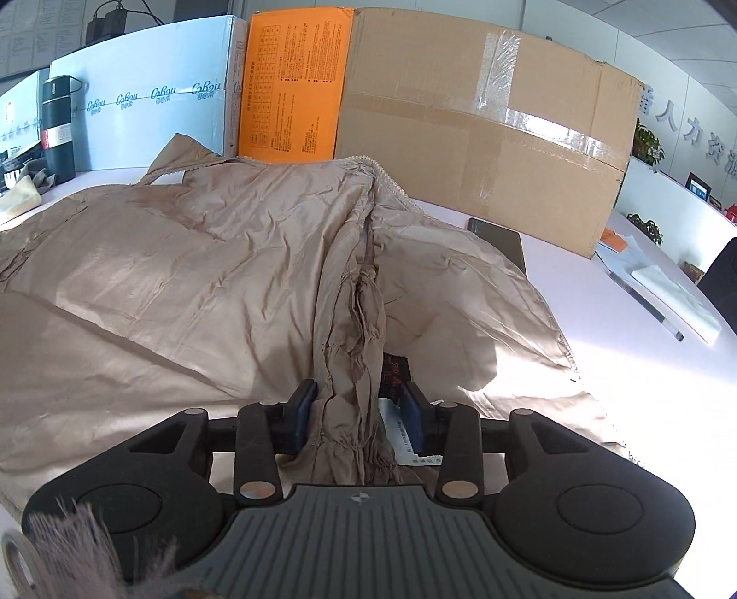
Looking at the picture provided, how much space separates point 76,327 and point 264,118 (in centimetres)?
49.3

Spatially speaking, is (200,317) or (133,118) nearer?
(200,317)

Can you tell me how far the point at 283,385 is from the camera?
143mm

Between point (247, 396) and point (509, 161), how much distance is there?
424 mm

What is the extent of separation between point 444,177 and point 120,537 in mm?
486

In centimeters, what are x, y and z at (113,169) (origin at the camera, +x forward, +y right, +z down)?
(51.0, -48.1, -27.1)

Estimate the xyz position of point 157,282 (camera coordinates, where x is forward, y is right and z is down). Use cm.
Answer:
(18.1, -12.0, -1.5)

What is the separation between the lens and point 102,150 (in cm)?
49.3

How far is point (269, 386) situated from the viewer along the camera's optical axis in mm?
143

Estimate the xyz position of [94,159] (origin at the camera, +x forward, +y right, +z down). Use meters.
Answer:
(0.502, -0.541, -0.304)

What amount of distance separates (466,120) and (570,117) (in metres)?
0.143

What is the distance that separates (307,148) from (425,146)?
0.635ft

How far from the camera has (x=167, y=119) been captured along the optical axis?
1.545 ft

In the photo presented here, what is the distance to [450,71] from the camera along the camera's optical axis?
0.359 meters

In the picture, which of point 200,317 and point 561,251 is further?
point 561,251

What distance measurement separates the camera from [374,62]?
38.6 cm

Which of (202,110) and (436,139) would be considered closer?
(436,139)

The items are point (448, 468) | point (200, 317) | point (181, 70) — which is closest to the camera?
point (448, 468)

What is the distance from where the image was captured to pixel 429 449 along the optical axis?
0.089 metres

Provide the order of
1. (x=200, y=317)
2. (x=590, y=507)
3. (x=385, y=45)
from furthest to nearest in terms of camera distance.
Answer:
1. (x=385, y=45)
2. (x=200, y=317)
3. (x=590, y=507)

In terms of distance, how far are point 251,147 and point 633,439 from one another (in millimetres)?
651

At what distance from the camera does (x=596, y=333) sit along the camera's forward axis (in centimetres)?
25.8

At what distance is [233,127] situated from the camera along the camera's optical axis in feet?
1.684
